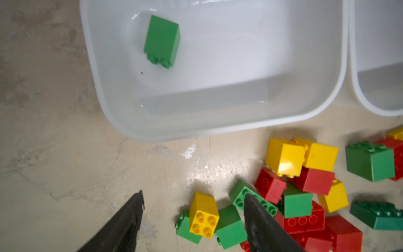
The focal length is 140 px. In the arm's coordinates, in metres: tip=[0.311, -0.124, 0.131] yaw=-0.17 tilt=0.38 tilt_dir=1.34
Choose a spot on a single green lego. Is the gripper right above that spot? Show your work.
Single green lego: at (162, 40)
Spot straight below the gripper: (190, 150)
Offset right in the image ≈ -0.032 m
Offset up in the image ≈ 0.132 m
Image right, in the arm's axes = (cos(yaw), sin(yaw)) = (cos(-0.17), sin(-0.17)) = (0.986, -0.169)
Image up, in the arm's axes = (-sin(yaw), cos(yaw)) = (0.169, 0.986)
Move = offset right × image right + offset up × image up = -0.032 × (0.986, -0.169) + 0.132 × (0.169, 0.986) = (-0.009, 0.136) m
Goal = tip + move = (0.311, -0.124) + (-0.009, 0.136) = (0.302, 0.012) m
Distance to move = √((-0.009)² + 0.136²) = 0.136 m
Lined up (within 0.02 m)? 0.136 ≥ 0.02, so no
